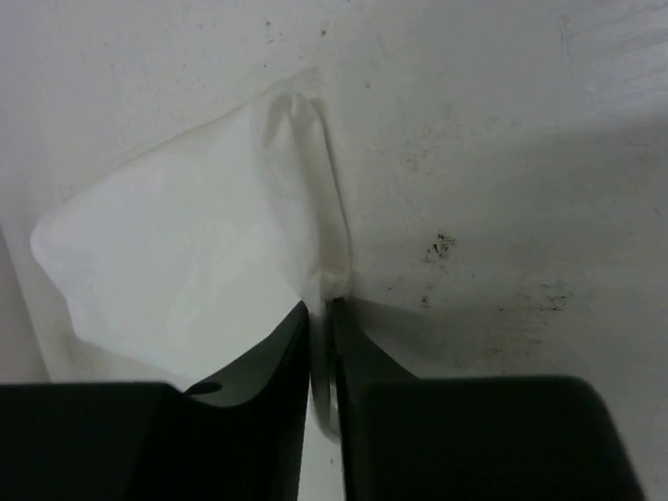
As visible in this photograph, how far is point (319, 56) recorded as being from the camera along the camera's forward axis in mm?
129

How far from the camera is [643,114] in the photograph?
0.079m

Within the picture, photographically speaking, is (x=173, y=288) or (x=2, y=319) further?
(x=2, y=319)

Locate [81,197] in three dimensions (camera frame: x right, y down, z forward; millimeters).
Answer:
(-196, -44, 315)

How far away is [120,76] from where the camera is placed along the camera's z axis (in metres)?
0.224

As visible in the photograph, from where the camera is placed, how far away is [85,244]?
32.1 centimetres

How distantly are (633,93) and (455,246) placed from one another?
0.169 ft

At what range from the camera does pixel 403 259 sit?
12.6cm

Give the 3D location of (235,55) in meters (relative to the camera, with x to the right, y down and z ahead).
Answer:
(-0.038, -0.076, 0.155)

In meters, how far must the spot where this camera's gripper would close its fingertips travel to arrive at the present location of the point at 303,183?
0.045

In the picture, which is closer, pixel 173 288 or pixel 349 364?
pixel 349 364

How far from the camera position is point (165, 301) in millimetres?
257

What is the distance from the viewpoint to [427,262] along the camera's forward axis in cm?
12.1

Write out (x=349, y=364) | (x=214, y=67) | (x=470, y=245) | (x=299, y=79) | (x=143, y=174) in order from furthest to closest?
(x=143, y=174) → (x=214, y=67) → (x=299, y=79) → (x=470, y=245) → (x=349, y=364)

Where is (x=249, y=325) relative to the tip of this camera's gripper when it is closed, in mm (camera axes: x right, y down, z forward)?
(-35, 14, 43)

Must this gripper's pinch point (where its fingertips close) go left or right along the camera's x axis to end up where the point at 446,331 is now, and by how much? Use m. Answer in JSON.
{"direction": "right", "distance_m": 0.038}

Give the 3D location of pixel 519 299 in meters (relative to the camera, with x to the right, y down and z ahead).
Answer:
(0.047, 0.011, 0.105)

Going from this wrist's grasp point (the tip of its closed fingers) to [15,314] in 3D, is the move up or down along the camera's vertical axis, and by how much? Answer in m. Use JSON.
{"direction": "down", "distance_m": 0.080}

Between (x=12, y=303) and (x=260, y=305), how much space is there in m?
0.691

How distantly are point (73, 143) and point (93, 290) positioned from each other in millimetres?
126

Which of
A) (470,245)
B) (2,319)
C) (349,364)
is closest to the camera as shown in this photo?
(349,364)

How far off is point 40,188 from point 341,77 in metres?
0.401

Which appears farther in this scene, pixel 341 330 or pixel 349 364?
pixel 341 330

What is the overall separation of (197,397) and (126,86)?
21.2 cm

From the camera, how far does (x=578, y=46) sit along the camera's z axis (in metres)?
0.083

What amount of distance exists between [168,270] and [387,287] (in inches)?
6.26

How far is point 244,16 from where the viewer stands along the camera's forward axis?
0.480ft
